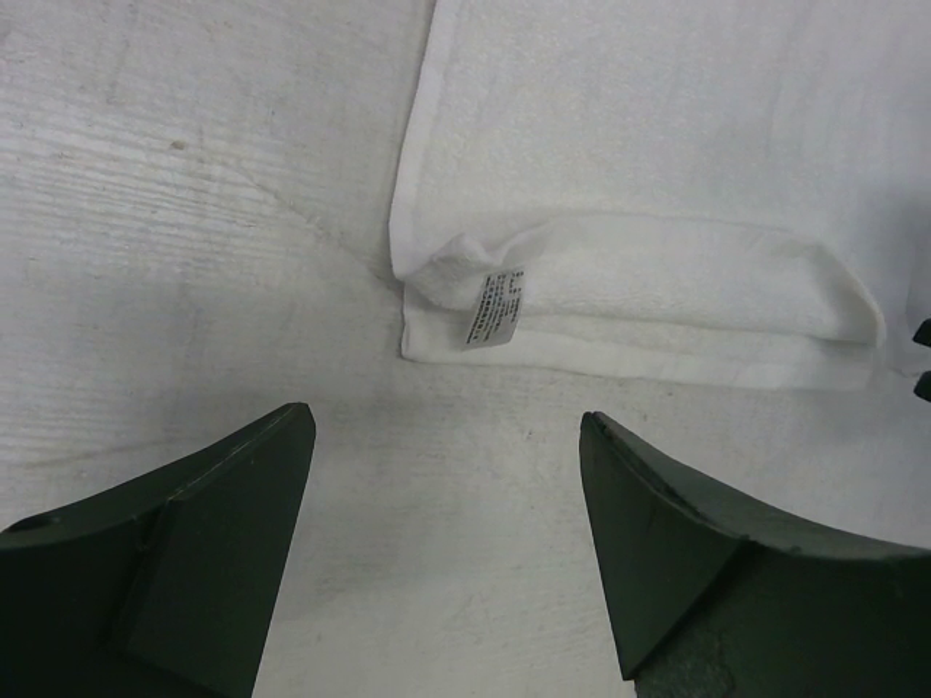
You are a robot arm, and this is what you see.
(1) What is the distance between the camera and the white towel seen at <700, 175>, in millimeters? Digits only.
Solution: 280
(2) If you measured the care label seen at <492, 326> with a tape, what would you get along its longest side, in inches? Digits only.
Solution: 1.2
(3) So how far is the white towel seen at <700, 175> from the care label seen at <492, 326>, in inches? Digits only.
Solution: 5.7
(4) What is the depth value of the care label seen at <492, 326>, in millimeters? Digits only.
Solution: 218
